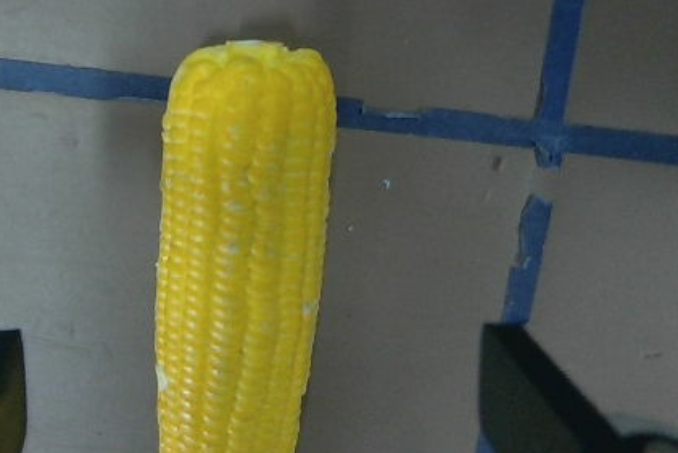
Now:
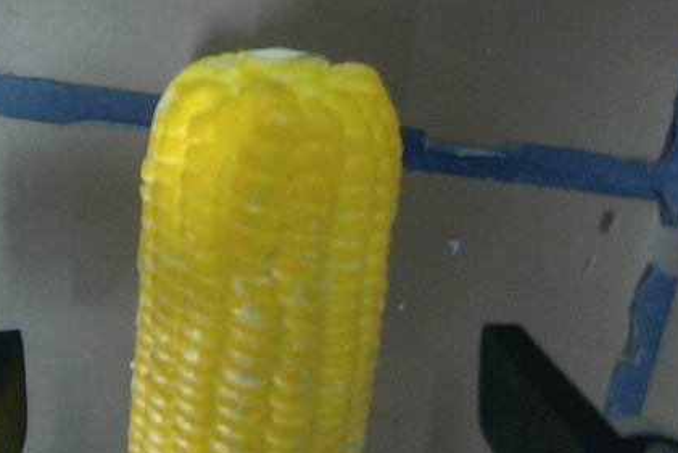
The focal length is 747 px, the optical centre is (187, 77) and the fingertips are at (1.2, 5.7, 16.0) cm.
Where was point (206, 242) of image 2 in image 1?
[205, 161]
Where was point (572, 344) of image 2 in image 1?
[476, 254]
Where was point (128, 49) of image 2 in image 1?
[150, 45]
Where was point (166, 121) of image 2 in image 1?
[179, 86]
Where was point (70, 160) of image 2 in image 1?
[110, 126]
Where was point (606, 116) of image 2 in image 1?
[492, 88]
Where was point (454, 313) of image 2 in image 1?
[390, 232]
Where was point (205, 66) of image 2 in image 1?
[204, 52]
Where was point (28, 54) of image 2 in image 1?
[80, 50]
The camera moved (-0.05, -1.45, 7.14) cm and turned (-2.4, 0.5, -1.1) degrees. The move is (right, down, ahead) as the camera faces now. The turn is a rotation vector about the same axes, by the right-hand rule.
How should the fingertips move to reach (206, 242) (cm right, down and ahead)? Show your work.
Same point in image 1: (205, 161)
Lens distortion: small
Corrected for the turn = (205, 161) rotated by (2.4, -0.5, 1.1) degrees = (197, 130)
Parallax in y = 130 - 242 = -112 px
Pixels from centre = 130 - 77 = 53 px
Depth = (focal length × move down - pixels from centre × move ahead) / parallax = (747 × (-1.45) - 53 × 7.14) / (-112) = (-1083.15 - 378.42) / (-112) = -1461.57 / (-112) = 13.0 cm
Right of the camera = (x - centre x) × depth / focal length = (206 - 187) × 13.0 / 747 = 0.3 cm
Down from the camera = (y - centre y) × depth / focal length = (242 - 77) × 13.0 / 747 = 2.9 cm
From the fingertips = (right, down, depth) - fingertips = (0.3, 2.9, 13.0) - (1.2, 5.7, 16.0) = (-0.9, -2.8, -3.0) cm
Between the fingers? no
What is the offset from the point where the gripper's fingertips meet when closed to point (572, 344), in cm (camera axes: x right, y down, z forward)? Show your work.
Same point in image 1: (476, 254)
Lens distortion: small
Corrected for the turn = (476, 254) rotated by (2.4, -0.5, 1.1) degrees = (463, 226)
Parallax in y = 226 - 344 = -118 px
Pixels from centre = 226 - 77 = 149 px
Depth = (focal length × move down - pixels from centre × move ahead) / parallax = (747 × (-1.45) - 149 × 7.14) / (-118) = (-1083.15 - 1063.86) / (-118) = -2147.01 / (-118) = 18.2 cm
Right of the camera = (x - centre x) × depth / focal length = (572 - 187) × 18.2 / 747 = 9.4 cm
Down from the camera = (y - centre y) × depth / focal length = (344 - 77) × 18.2 / 747 = 6.5 cm
From the fingertips = (right, down, depth) - fingertips = (9.4, 6.5, 18.2) - (1.2, 5.7, 16.0) = (8.2, 0.8, 2.2) cm
Between the fingers? no
